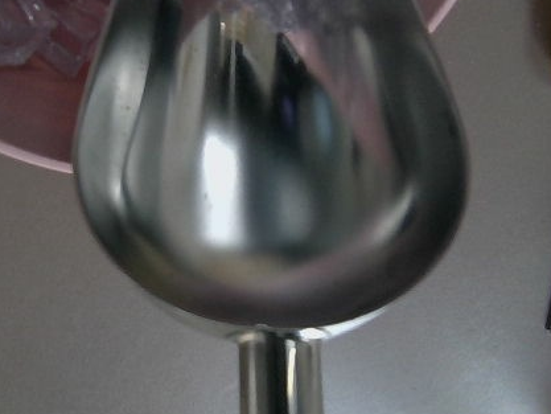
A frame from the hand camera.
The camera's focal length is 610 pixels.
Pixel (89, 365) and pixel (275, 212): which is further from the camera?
pixel (89, 365)

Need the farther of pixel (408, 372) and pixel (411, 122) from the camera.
pixel (408, 372)

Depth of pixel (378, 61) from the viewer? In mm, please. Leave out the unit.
139

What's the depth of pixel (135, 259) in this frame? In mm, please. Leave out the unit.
124

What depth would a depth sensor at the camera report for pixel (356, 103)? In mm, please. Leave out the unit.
134

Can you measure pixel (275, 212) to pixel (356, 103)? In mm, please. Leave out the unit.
31

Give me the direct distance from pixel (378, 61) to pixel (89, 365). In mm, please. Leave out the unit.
247

